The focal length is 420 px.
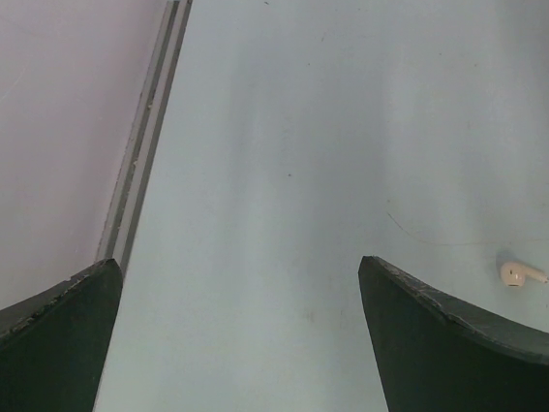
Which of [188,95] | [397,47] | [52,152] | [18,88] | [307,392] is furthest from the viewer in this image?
[188,95]

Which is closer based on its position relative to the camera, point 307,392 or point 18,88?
point 307,392

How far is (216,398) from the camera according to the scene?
31.8cm

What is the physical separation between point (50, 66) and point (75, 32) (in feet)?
0.178

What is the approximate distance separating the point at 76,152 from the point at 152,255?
13.4 cm

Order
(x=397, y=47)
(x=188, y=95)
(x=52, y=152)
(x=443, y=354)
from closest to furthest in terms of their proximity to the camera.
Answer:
(x=443, y=354), (x=52, y=152), (x=397, y=47), (x=188, y=95)

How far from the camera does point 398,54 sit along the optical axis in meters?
0.424

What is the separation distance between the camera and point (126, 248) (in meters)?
0.402

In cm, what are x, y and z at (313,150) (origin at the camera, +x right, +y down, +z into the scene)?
(3.5, -5.1, 39.5)

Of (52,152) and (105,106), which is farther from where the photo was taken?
(105,106)

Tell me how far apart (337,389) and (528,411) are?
265mm

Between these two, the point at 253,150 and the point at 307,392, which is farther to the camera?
the point at 253,150

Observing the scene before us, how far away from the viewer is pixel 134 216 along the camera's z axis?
1.363 feet

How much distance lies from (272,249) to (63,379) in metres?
0.267

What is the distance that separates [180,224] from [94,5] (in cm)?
25.4

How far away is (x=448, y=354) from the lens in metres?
0.086

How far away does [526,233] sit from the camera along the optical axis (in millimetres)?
330

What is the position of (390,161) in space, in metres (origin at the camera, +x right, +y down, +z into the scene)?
(0.101, -0.039, 0.375)

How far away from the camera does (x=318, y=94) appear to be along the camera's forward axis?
0.421m

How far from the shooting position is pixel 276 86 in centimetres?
43.6

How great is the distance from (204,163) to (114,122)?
137mm

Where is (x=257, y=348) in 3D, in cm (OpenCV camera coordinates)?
(-1.4, 11.3, 32.9)

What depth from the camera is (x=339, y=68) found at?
43.1 cm
